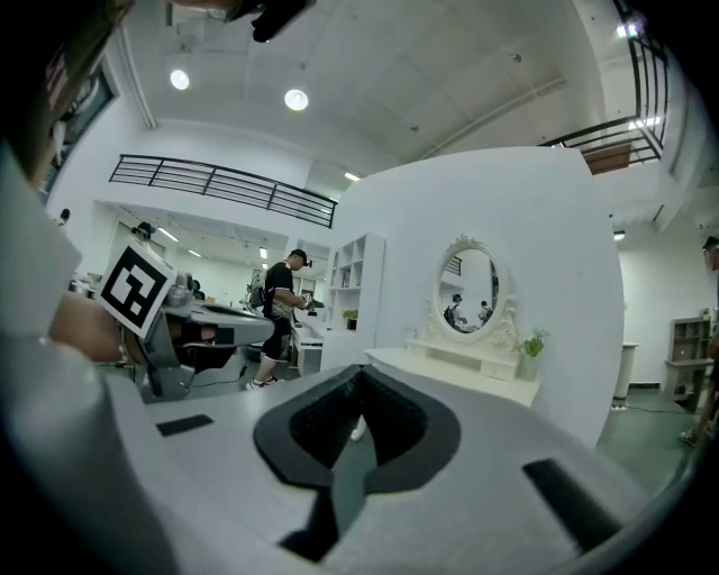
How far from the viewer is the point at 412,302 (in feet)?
4.60

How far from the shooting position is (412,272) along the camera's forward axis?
146.5 cm

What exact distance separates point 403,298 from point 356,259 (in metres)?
0.77

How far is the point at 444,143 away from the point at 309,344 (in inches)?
233.75

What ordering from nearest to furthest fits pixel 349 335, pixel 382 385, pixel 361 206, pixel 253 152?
pixel 382 385, pixel 349 335, pixel 361 206, pixel 253 152

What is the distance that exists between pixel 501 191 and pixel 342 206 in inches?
131.03

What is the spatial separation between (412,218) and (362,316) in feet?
3.66

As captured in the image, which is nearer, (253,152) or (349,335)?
(349,335)

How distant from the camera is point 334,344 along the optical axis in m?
1.53

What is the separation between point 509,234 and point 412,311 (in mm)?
914

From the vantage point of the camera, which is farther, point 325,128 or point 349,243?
point 325,128

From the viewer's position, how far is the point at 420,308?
4.310 feet

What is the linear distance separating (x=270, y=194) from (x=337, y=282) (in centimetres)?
281.6

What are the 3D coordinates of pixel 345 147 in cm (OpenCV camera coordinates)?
(-45.7, -397.6, 416.3)

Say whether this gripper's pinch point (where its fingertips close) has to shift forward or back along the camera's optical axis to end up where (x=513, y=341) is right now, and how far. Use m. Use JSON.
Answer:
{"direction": "forward", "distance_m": 0.553}

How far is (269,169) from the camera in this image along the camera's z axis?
135.50 inches

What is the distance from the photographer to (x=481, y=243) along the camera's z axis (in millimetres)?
902

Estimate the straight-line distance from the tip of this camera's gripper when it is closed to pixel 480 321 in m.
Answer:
1.08

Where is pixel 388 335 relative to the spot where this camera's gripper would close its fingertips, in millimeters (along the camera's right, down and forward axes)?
(271, 460, 1478)

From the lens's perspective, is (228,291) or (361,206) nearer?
(361,206)

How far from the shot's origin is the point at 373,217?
7.497 feet

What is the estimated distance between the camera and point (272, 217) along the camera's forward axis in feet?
10.86

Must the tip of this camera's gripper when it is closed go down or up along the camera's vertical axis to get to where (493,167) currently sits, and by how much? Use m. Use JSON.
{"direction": "up", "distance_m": 0.876}

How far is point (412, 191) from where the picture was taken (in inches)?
64.68

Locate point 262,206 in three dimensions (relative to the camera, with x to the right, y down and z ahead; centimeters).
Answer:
(-218.9, -170.2, 323.6)

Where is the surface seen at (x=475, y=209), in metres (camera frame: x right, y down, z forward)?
(0.809, -0.517, 0.997)

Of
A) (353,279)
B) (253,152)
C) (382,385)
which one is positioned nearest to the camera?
(382,385)
